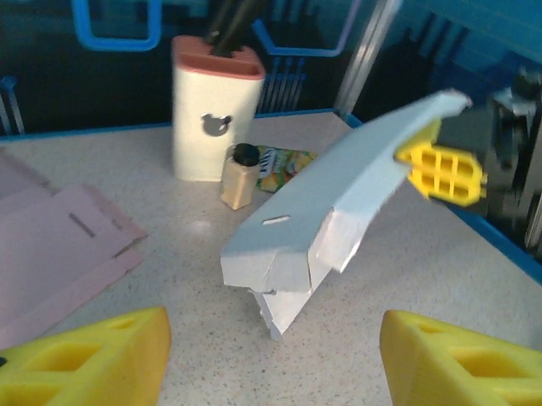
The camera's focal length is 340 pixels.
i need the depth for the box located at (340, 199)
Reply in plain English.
The box located at (340, 199) is at a depth of 0.225 m.

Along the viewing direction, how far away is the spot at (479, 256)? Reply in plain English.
The estimated depth of the spot at (479, 256) from the camera is 0.629 m.

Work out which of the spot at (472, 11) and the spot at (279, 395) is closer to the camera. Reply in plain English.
Checking the spot at (472, 11) against the spot at (279, 395), the one with less depth is the spot at (279, 395).

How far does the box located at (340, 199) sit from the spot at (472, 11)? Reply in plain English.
A string stretched from the spot at (472, 11) to the box located at (340, 199) would measure 0.699 m.

